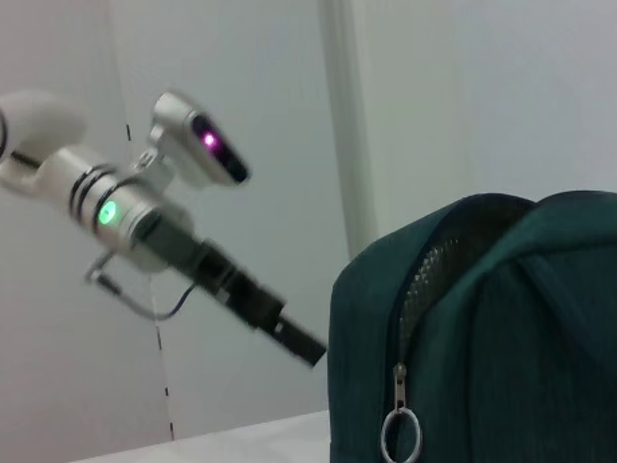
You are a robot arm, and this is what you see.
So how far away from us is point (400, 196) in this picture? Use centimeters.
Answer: 127 cm
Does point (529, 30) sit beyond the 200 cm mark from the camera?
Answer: no
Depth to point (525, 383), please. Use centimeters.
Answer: 39 cm
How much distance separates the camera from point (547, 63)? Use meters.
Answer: 0.88 m
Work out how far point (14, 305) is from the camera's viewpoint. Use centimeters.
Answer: 147 cm
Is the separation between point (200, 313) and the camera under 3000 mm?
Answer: yes
